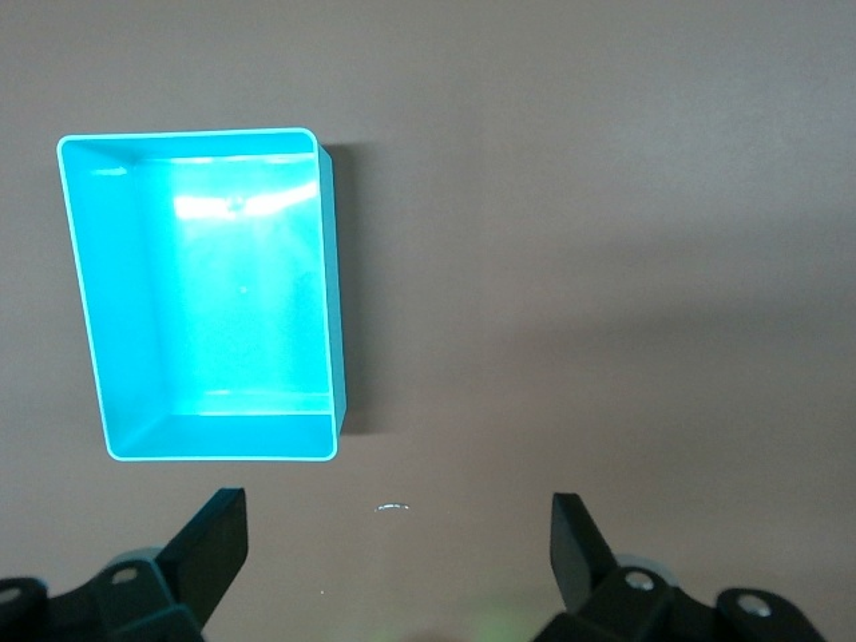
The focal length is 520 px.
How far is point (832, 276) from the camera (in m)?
0.57
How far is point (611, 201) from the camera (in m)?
0.56
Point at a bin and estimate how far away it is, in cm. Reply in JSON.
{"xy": [94, 321], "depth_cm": 51.1}
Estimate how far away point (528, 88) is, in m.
0.54
